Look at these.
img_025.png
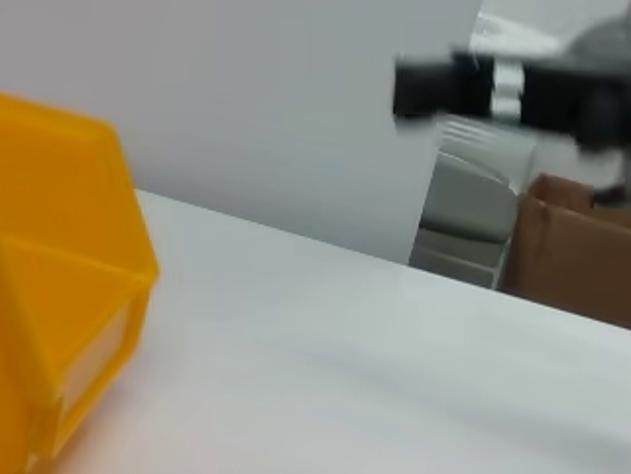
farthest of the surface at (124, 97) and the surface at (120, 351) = surface at (124, 97)
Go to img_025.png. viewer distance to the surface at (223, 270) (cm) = 75.0
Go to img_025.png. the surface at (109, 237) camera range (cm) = 53.0
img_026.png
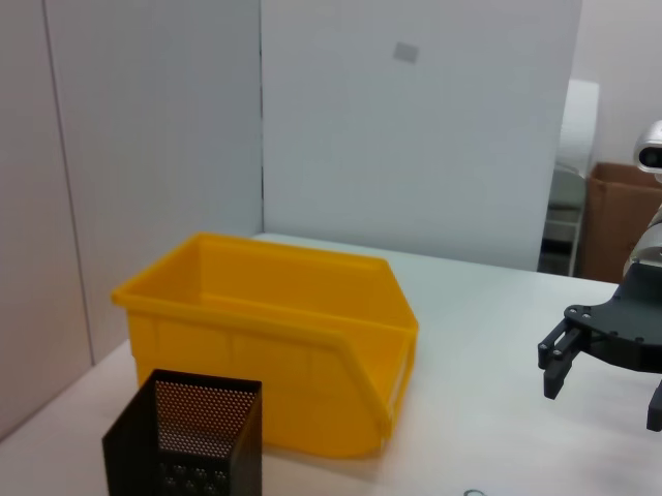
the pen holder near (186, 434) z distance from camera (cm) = 41.6
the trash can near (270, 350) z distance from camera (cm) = 46.1
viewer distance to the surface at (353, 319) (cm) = 57.6
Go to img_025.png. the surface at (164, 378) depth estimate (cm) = 58.4
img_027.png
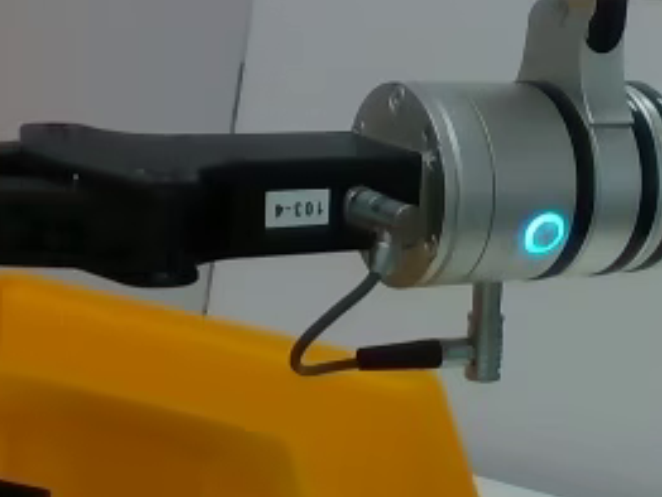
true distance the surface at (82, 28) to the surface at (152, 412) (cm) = 38.5
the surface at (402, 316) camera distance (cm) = 94.7
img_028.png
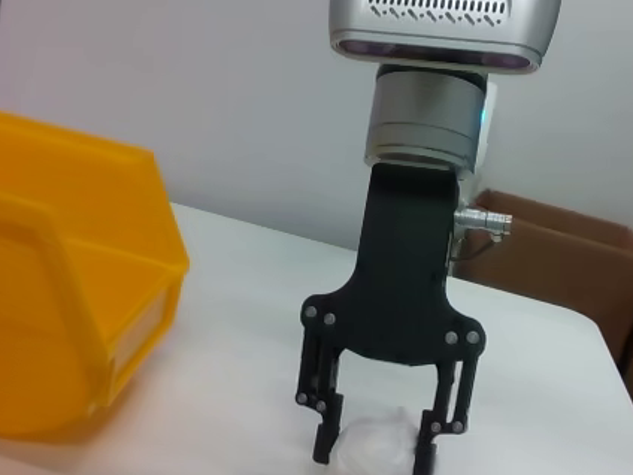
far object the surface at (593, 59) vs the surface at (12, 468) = surface at (593, 59)
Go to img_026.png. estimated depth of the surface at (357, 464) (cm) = 49.1
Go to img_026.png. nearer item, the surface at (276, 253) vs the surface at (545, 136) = surface at (276, 253)
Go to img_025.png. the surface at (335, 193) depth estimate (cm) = 89.8
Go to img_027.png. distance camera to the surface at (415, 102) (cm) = 41.2
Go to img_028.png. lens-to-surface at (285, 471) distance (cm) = 46.3
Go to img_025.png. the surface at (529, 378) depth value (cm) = 70.2
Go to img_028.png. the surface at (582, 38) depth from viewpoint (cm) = 283.5
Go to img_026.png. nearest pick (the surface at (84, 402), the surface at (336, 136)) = surface at (84, 402)
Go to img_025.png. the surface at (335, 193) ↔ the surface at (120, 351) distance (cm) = 40.0
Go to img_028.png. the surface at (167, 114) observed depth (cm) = 88.0
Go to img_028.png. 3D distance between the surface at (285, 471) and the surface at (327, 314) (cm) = 9.0
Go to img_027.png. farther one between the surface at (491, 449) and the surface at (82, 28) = surface at (491, 449)
